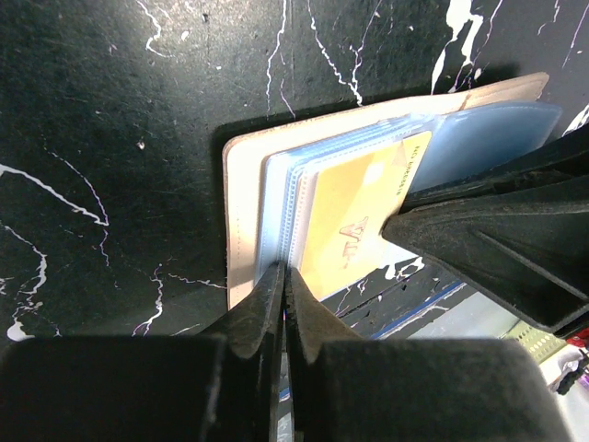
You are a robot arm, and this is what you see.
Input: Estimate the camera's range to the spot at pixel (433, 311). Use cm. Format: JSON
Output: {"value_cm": 33.8}
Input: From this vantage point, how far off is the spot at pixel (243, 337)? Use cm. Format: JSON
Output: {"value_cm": 7.3}
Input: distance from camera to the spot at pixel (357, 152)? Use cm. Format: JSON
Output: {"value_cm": 11.9}
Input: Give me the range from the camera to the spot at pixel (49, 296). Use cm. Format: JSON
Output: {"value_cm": 10.9}
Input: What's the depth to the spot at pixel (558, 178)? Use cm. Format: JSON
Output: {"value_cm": 13.9}
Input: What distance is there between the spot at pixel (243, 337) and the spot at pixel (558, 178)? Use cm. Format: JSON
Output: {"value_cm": 13.8}
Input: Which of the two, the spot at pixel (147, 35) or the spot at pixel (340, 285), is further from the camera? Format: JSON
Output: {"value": "spot at pixel (340, 285)"}
